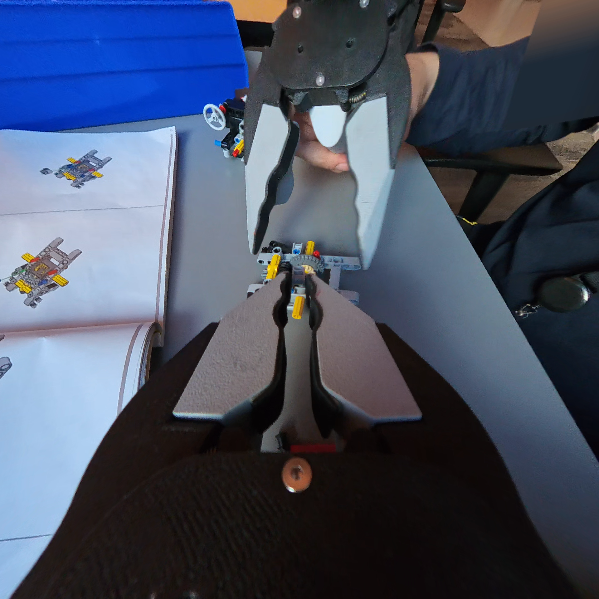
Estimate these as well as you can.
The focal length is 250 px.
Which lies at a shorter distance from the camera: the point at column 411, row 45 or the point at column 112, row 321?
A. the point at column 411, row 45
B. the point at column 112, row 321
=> B.
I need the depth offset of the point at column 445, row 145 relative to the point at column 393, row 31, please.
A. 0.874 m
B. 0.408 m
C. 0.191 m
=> C.
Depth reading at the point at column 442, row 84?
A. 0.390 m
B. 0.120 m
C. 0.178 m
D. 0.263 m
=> D.
